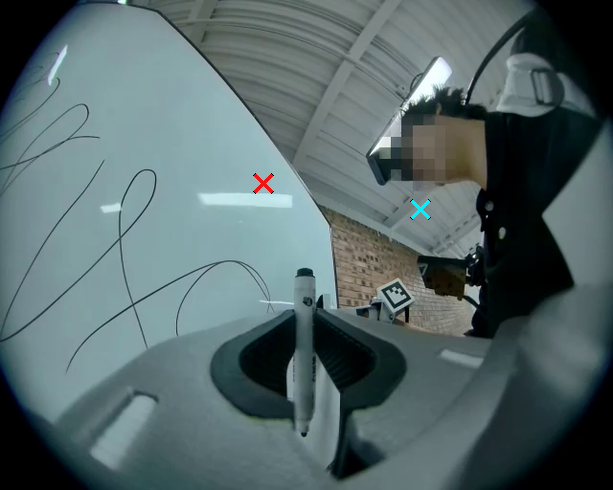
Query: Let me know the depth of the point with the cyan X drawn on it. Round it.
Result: About 183 cm.
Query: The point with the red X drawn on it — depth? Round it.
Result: About 31 cm.
